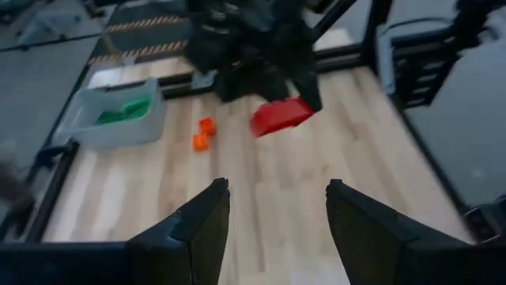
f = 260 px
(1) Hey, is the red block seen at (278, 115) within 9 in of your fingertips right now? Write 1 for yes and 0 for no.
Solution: 1
